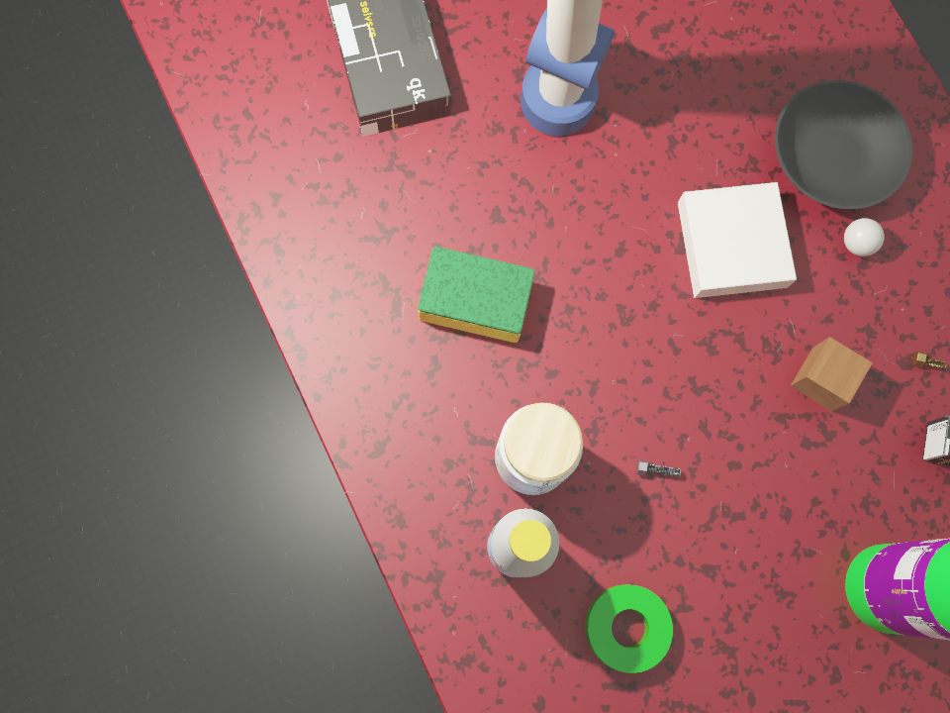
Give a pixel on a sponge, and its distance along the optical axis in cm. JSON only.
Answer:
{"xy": [475, 294], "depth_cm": 88.9}

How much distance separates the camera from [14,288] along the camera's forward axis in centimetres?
160.8

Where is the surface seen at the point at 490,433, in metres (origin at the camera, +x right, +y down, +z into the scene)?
(0.014, 0.069, 0.903)

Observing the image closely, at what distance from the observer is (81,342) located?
159.3 centimetres

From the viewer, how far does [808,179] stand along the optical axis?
959 mm

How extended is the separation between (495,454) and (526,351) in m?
0.100

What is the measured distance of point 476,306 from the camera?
88.6 centimetres

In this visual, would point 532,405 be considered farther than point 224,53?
No

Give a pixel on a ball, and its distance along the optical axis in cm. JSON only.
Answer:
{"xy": [864, 237], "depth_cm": 91.8}

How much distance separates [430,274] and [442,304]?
0.095 ft

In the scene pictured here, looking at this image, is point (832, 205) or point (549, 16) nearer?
point (549, 16)

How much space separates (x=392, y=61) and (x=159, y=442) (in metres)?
0.854

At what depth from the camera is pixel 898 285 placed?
3.095 feet

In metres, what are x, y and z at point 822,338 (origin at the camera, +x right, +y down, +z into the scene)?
(0.320, -0.017, 0.930)

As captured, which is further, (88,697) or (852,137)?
(88,697)

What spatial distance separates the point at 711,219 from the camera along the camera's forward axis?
923 millimetres

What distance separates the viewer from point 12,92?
5.516 ft

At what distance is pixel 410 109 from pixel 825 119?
1.311ft

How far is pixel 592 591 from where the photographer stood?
87.5 centimetres
